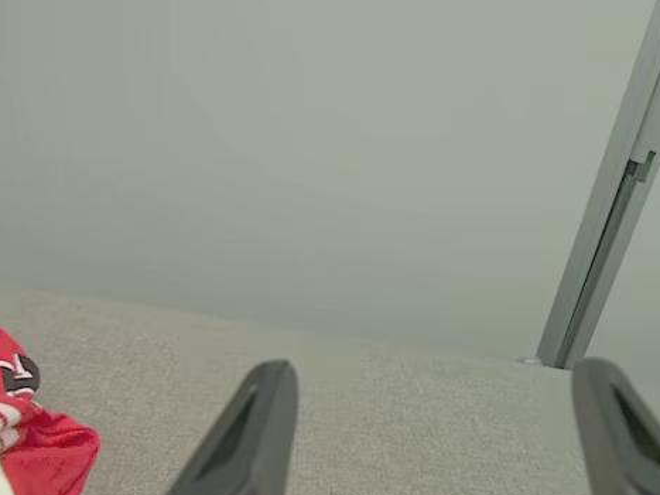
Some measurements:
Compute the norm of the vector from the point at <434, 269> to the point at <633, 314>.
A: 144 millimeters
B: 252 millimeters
B: 252 millimeters

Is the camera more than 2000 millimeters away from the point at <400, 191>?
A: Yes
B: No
B: No

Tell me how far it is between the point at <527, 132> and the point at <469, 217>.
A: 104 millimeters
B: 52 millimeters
A: 104 millimeters

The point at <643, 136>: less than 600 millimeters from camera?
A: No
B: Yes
A: No

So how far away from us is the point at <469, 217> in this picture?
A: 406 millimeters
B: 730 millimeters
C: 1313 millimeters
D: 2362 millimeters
B: 730 millimeters

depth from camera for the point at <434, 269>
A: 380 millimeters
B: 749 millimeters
B: 749 millimeters

